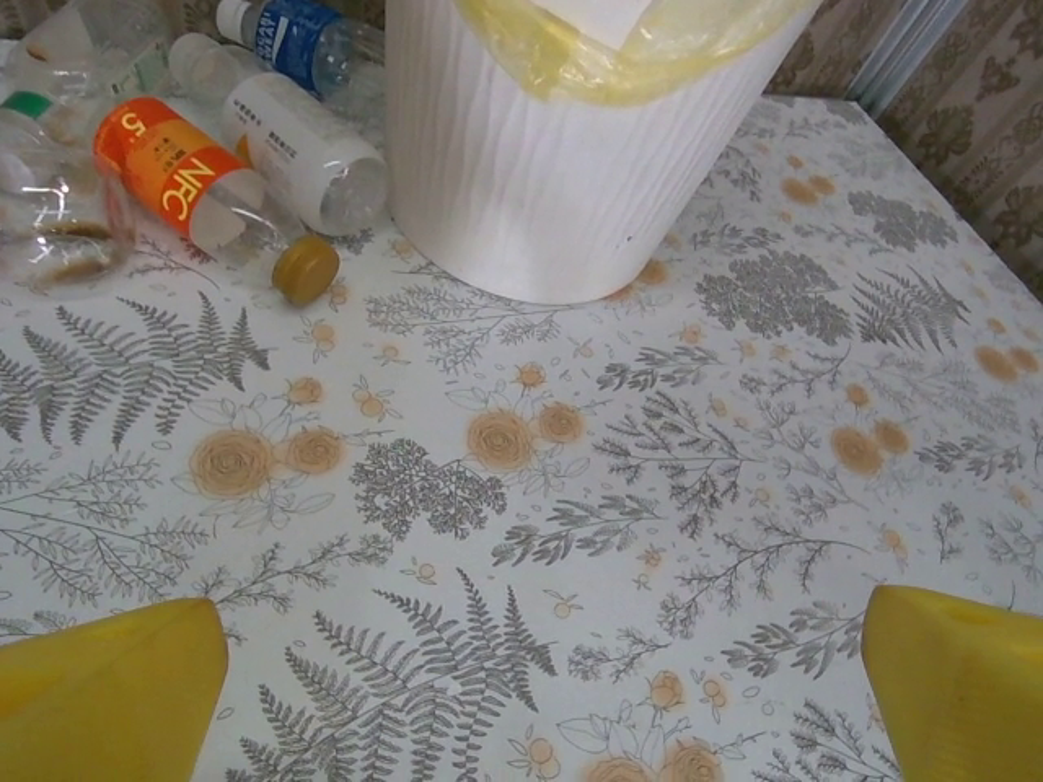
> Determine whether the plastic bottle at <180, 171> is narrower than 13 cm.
yes
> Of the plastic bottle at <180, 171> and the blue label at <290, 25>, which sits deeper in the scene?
the blue label
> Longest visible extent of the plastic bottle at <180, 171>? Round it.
around 16 cm
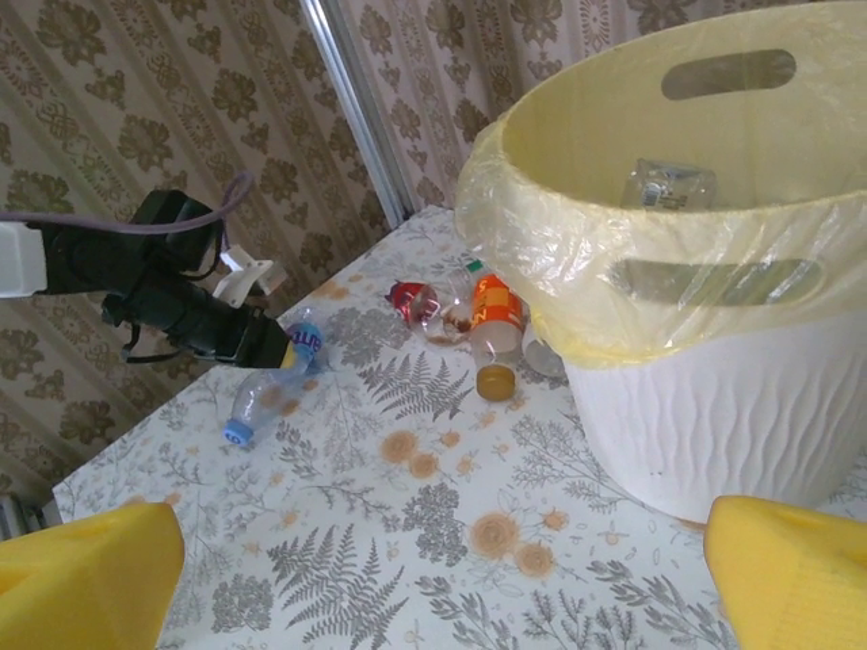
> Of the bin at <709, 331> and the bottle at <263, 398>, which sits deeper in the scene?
the bottle
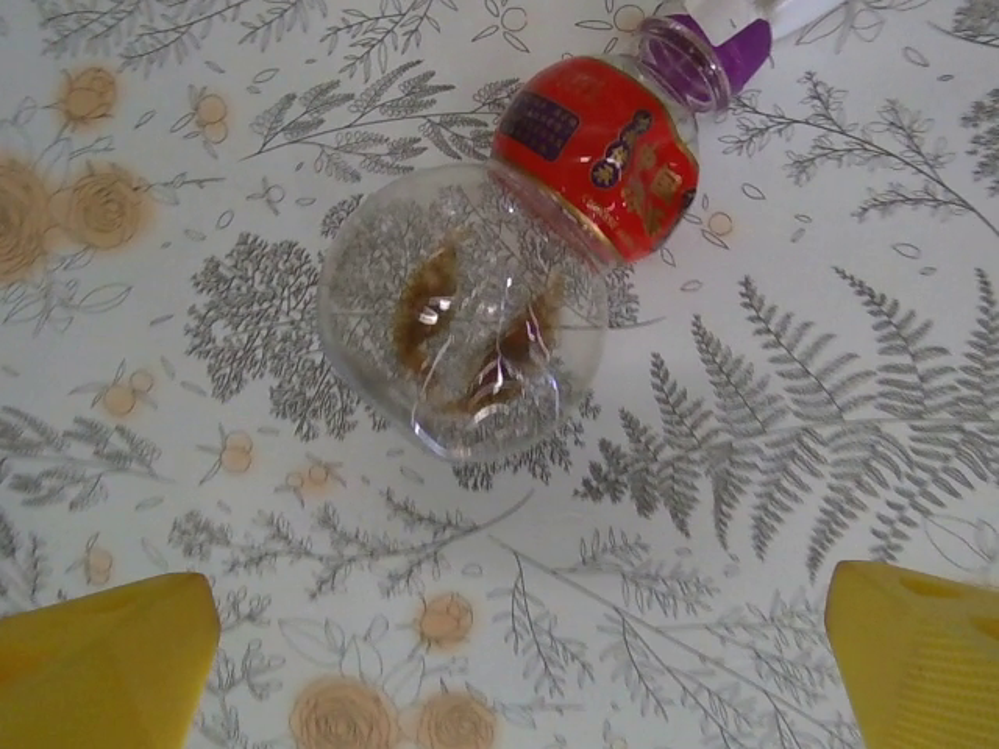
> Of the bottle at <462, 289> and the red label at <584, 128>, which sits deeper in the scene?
the bottle
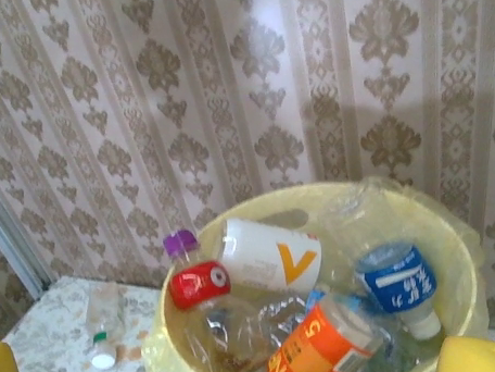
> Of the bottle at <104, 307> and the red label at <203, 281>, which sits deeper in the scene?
the bottle
